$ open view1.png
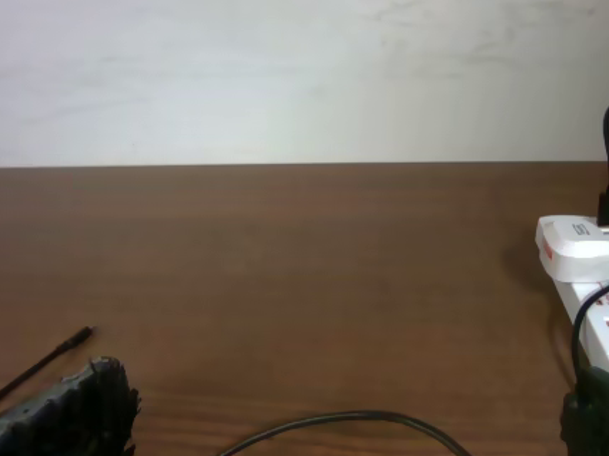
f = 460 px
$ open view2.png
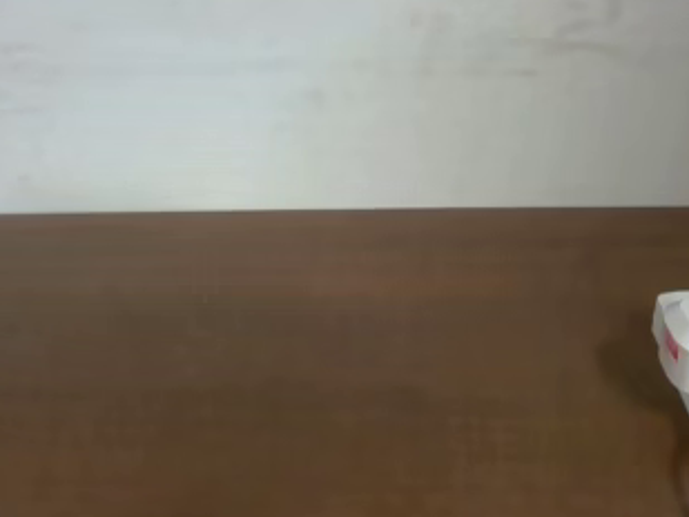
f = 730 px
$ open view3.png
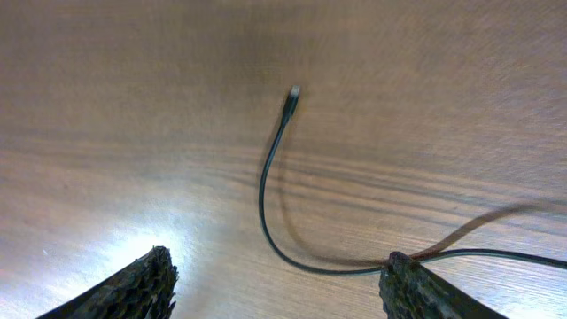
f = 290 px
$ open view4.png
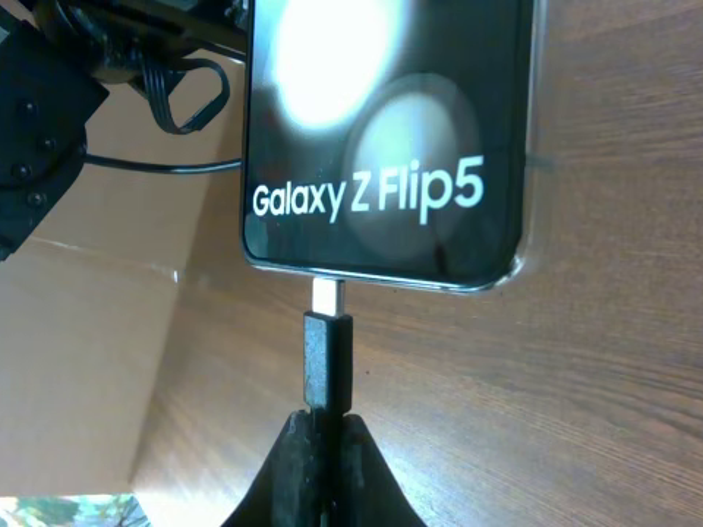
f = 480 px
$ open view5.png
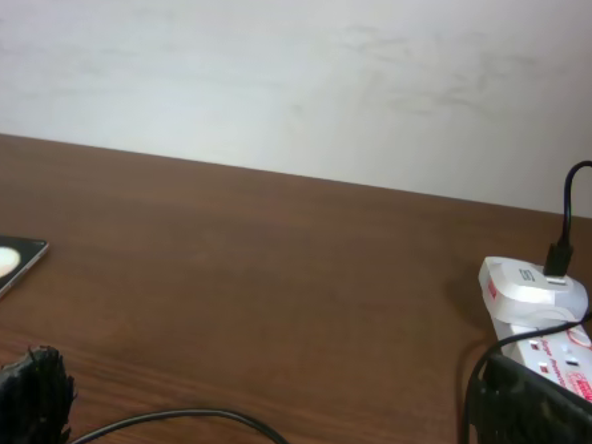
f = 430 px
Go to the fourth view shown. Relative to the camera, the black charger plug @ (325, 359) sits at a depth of 8.9 centimetres.
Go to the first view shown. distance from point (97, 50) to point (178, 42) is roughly 10.8 centimetres
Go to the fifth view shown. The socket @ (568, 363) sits 31.9 centimetres from the camera.
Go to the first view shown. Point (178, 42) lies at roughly 58.2 centimetres from the camera.
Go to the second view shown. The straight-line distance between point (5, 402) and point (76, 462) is 7.8 centimetres.
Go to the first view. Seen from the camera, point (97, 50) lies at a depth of 60.4 centimetres.
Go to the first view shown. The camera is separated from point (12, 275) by 46.5 centimetres.
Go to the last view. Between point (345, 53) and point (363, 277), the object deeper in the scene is point (345, 53).
